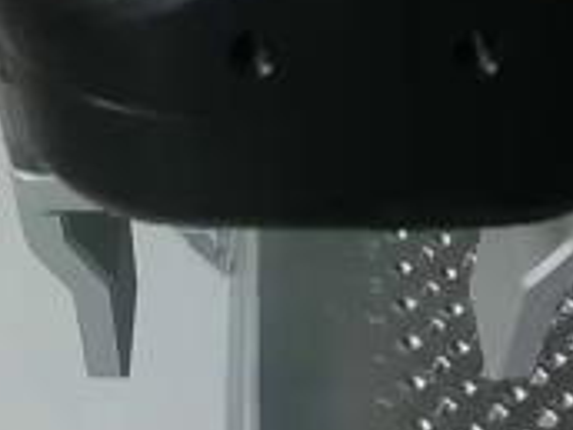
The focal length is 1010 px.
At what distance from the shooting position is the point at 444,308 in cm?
42.2

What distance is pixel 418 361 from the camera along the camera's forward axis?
1.308 ft

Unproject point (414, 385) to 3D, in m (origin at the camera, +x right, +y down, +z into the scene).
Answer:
(0.050, 0.066, 0.394)

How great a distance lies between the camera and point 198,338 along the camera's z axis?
405 mm

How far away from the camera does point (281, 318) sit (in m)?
0.401

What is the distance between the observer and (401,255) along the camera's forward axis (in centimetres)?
43.9

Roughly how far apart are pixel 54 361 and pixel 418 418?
0.463 ft

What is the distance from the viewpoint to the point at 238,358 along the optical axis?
1.294 feet

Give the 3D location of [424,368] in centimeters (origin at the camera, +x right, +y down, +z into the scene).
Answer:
(5.4, 6.0, 39.7)

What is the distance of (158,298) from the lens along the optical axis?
0.417 meters

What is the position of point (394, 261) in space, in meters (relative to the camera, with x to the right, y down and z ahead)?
(0.046, 0.020, 0.435)

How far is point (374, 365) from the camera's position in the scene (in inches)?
15.50

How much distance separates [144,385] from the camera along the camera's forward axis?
38.6cm
